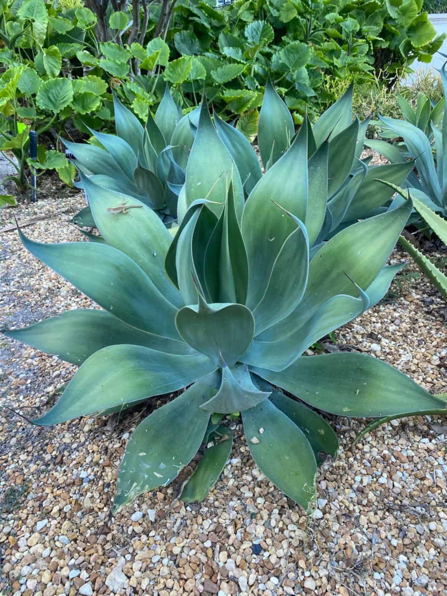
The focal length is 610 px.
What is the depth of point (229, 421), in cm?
162.6
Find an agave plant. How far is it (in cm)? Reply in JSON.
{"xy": [342, 161], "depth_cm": 184.5}
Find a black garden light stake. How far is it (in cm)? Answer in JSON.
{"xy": [34, 158], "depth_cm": 303.8}
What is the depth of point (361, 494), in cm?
144.2
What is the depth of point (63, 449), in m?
1.604
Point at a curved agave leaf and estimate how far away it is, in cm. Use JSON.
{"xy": [89, 335], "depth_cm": 149.2}
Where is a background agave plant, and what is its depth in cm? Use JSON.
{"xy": [139, 157], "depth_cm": 234.6}
